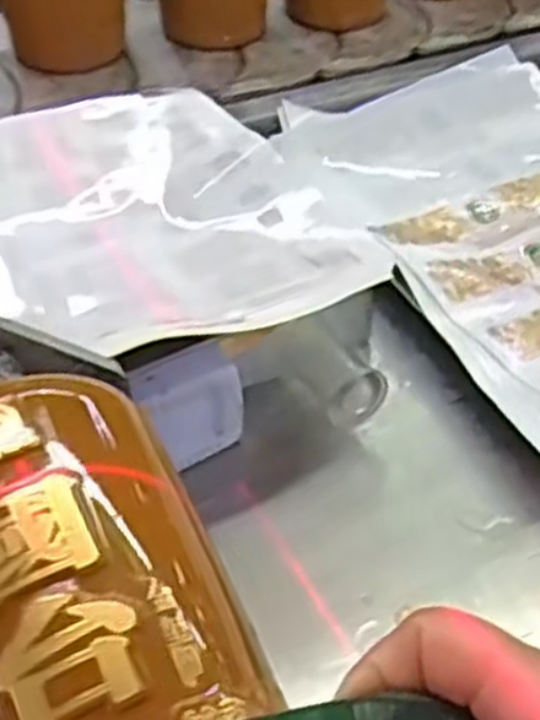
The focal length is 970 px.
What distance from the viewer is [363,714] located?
22.8 cm

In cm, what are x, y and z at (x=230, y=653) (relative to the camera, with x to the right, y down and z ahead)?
(-1.0, 7.9, 26.3)

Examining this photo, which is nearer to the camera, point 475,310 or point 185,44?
point 475,310

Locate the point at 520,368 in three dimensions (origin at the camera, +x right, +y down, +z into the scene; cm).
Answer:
(11.8, 0.4, 44.6)

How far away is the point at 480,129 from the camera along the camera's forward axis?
0.616 meters

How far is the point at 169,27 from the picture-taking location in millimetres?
680

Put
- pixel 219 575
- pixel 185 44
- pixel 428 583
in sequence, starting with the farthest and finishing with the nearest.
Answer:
1. pixel 185 44
2. pixel 428 583
3. pixel 219 575

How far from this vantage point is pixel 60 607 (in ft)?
0.776

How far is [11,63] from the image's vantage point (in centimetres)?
66.2

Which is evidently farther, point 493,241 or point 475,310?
point 493,241

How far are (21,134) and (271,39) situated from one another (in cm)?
24.5

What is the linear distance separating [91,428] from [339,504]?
16.0 centimetres

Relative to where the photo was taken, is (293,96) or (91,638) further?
(293,96)

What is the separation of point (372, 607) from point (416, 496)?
0.214 feet

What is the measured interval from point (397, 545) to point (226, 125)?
0.238m

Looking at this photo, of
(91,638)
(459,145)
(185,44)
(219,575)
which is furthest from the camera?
(185,44)

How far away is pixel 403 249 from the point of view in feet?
1.661

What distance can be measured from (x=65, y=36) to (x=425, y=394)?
0.341m

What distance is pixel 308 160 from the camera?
0.589m

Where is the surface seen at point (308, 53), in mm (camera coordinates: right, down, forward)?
(28, -213, 674)

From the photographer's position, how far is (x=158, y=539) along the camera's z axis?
0.273 meters

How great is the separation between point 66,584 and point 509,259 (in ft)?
1.173

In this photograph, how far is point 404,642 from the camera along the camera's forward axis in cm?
23.6
